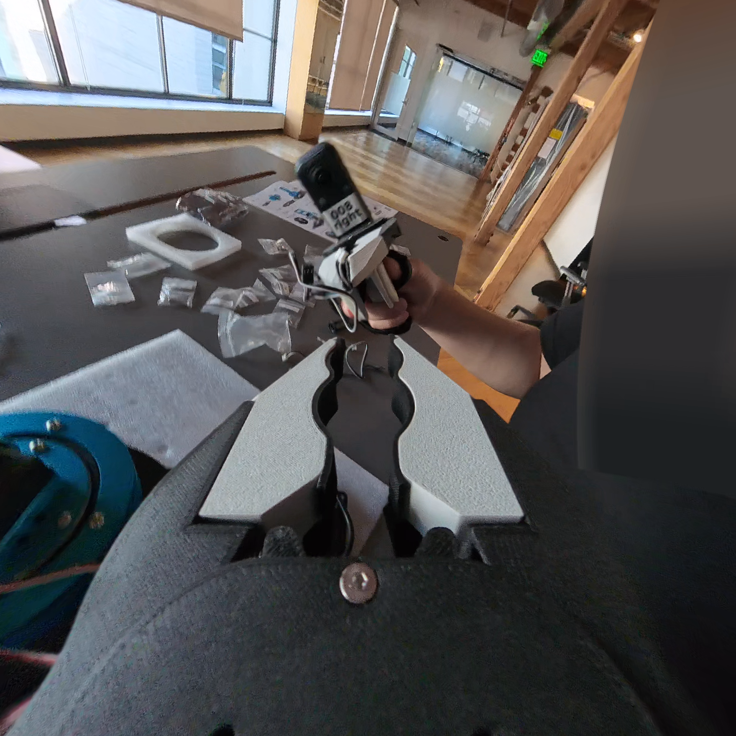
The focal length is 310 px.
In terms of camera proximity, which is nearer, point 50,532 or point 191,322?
point 50,532

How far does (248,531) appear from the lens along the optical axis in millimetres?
62

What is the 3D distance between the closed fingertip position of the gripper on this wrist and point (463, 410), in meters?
0.073

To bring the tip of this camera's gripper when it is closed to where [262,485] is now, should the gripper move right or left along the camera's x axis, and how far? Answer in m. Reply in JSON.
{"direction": "left", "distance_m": 0.023}

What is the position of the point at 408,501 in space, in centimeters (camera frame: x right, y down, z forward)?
(0.9, 3.1, 7.1)

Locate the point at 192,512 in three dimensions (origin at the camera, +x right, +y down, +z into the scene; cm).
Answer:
(-3.7, 3.0, 6.5)

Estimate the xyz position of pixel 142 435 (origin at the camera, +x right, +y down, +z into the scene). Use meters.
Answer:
(-0.202, 0.060, 0.276)

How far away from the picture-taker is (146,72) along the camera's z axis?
3.437 metres

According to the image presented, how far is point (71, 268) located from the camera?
392 millimetres

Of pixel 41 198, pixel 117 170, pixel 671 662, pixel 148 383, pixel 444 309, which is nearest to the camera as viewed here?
pixel 671 662

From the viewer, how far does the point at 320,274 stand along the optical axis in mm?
252

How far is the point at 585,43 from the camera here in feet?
10.767

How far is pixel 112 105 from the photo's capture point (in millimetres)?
2984

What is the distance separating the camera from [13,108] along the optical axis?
236.4 cm

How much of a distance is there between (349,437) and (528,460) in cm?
28.2

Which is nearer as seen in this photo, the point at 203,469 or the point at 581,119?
the point at 203,469

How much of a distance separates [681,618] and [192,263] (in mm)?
603

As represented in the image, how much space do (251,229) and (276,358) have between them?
0.360 metres

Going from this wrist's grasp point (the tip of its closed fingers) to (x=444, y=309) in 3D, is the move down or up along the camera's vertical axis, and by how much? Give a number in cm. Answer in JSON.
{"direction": "up", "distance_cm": 5.6}

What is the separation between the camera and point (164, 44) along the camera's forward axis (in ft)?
11.399

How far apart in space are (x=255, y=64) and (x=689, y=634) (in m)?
7.098

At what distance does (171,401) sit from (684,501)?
1.365 ft

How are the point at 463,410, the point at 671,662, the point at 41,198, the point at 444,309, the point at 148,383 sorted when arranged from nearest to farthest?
the point at 463,410, the point at 671,662, the point at 148,383, the point at 444,309, the point at 41,198

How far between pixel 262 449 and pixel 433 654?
0.178ft

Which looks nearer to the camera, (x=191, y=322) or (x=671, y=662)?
(x=671, y=662)

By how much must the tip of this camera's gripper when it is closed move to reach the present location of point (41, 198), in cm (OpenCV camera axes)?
(-50.2, -24.7, 32.2)

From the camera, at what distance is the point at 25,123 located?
246.5 centimetres
